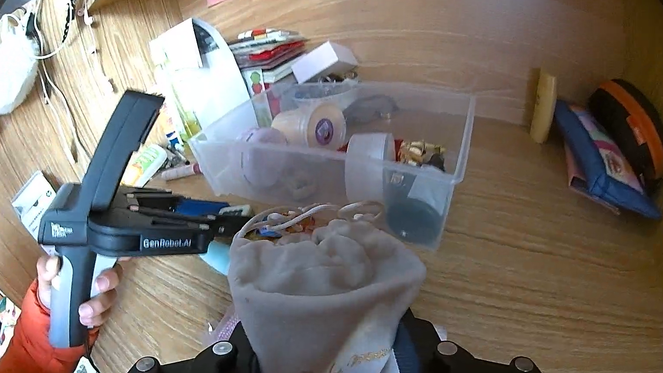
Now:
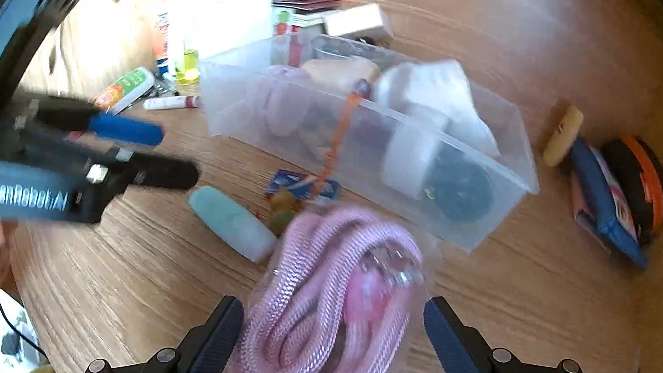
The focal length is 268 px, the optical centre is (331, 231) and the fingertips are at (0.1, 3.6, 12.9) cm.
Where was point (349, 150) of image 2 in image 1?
[322, 185]
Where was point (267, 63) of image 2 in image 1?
[249, 124]
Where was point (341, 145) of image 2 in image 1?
[314, 183]
